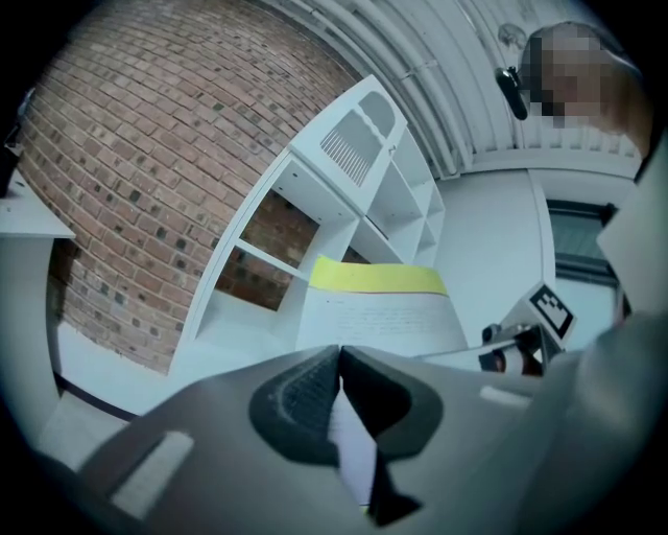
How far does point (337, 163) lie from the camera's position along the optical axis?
16.30 inches

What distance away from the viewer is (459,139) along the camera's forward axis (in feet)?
2.966

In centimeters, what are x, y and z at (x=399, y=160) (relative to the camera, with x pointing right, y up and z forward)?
(37.8, 65.4, 82.9)

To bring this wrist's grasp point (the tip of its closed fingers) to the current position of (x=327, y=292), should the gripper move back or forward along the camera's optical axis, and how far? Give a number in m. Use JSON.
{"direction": "forward", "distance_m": 0.060}

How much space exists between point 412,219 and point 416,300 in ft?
2.668

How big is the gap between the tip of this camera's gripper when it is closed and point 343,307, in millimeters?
51

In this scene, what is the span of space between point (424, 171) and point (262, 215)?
0.969 metres

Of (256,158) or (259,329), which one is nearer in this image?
(259,329)

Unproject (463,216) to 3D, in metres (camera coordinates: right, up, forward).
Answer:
(1.164, 0.456, 1.191)

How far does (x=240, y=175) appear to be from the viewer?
1.673 ft

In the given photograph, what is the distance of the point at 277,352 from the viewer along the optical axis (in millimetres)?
414

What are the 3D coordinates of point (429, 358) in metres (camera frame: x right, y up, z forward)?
(0.075, -0.077, 0.108)

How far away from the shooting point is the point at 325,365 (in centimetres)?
8.0

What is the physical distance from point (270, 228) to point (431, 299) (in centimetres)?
62.6

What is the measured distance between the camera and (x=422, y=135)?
1067 mm

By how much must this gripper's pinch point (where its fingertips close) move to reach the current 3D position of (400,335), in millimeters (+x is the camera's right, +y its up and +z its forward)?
(54, -16, 32)

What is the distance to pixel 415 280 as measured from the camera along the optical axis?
0.191 metres

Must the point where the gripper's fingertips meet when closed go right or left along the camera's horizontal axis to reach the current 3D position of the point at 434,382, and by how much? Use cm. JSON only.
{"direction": "right", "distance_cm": 2.9}

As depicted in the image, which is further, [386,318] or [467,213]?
[467,213]

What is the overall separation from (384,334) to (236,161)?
74.1 cm

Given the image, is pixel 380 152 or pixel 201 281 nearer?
pixel 201 281

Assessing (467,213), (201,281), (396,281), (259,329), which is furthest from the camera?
(467,213)

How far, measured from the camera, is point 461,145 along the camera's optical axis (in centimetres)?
94.1

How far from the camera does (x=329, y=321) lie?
0.150 metres

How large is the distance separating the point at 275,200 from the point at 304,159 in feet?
1.040

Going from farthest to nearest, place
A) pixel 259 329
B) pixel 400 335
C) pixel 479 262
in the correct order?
1. pixel 479 262
2. pixel 259 329
3. pixel 400 335

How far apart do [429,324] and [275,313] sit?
1.896ft
